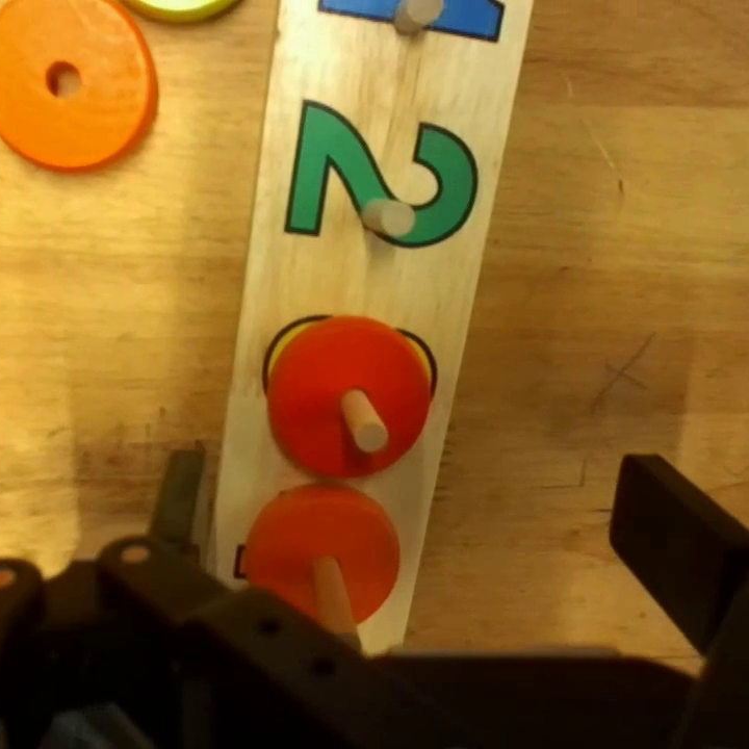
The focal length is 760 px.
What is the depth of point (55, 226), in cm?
17.6
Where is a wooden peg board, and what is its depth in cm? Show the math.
Pixel: (385, 97)
Endpoints: (245, 286), (467, 328)
Size in the image = sqrt((467 - 245)^2 + (328 - 286)^2) = 226 px
Physical size: about 5.3 cm
Depth = focal length * physical size / size in the image = 760 * 5.3 / 226 = 17.8 cm
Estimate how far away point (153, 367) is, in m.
0.186
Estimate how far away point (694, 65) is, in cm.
17.8
